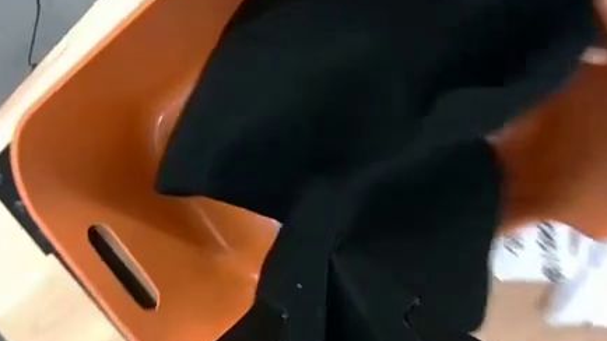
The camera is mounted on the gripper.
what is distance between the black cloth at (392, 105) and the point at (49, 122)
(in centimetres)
12.3 cm
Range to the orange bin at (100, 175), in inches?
7.8 in
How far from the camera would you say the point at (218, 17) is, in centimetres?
17.3 cm
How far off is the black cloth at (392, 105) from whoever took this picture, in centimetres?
15.3 cm
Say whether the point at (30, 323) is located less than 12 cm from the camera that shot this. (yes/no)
no
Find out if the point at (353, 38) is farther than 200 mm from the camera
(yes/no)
no
